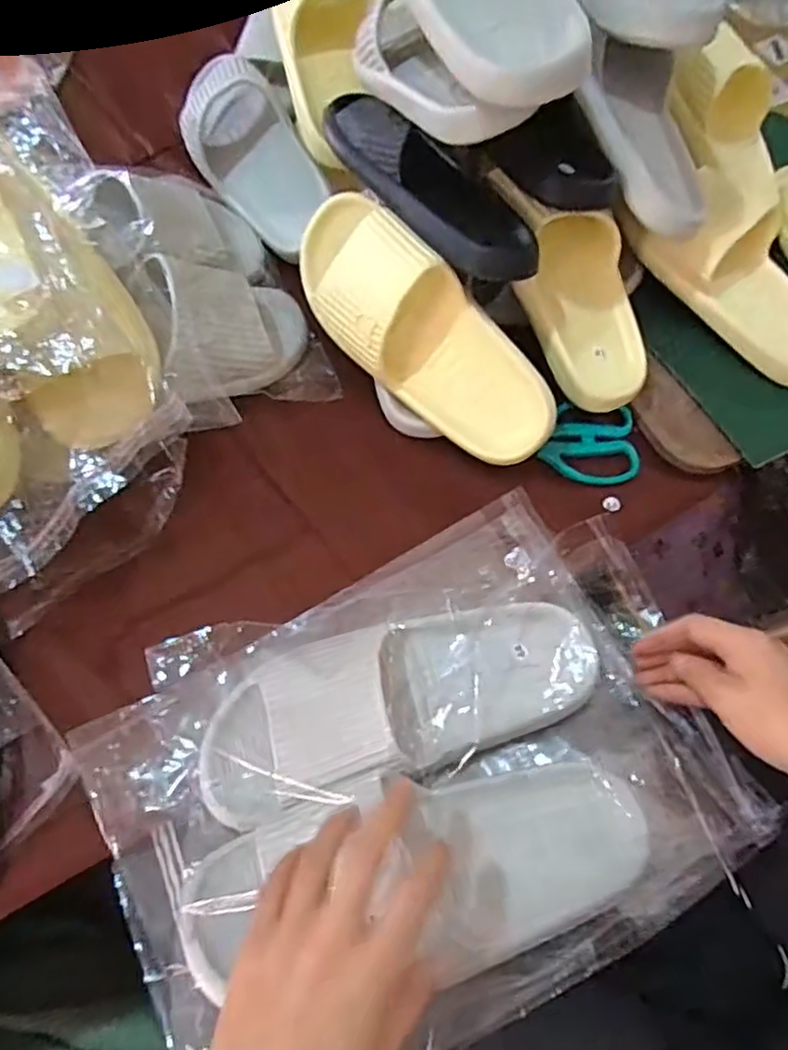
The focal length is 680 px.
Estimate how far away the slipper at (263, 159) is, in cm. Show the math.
Edge pixels: (194, 78), (298, 261)
True size across the line of sight ~ 21.0 cm
Size in pixels = sqrt((298 - 194)**2 + (261 - 78)**2) = 210 px
Depth = focal length * true size / size in pixels = 680 * 21.0 / 210 = 68.0 cm
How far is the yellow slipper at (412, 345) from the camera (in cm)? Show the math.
Edge pixels: (307, 225), (542, 447)
True size across the line of sight ~ 26.4 cm
Size in pixels = sqrt((542 - 307)**2 + (447 - 225)**2) = 323 px
Depth = focal length * true size / size in pixels = 680 * 26.4 / 323 = 55.6 cm
